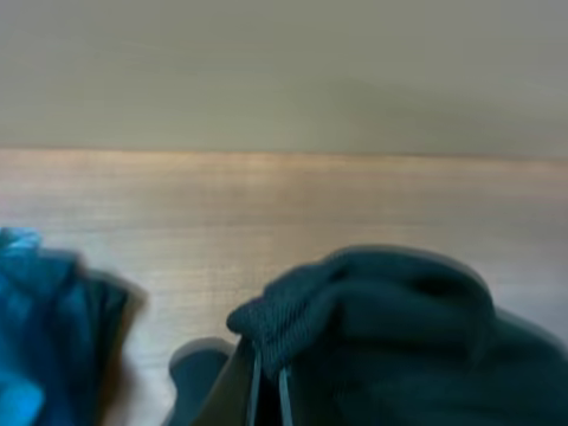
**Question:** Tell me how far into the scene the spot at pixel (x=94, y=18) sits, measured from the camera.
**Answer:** 28.5 cm

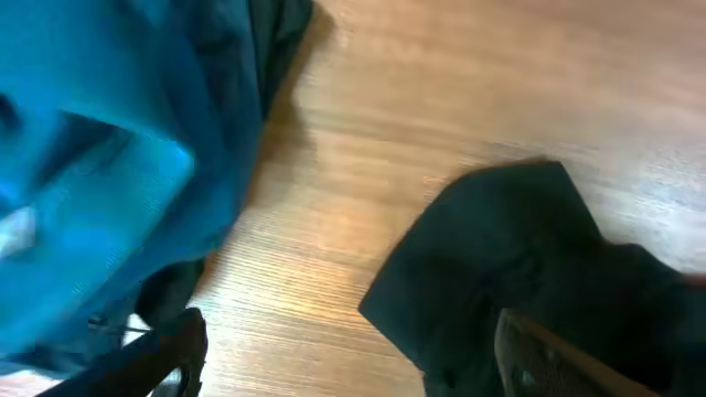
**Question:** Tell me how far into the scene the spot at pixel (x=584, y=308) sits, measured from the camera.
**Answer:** 24.2 cm

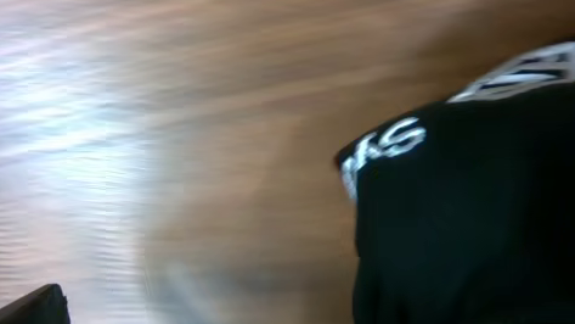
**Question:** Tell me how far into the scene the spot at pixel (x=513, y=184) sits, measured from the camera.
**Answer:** 10.5 cm

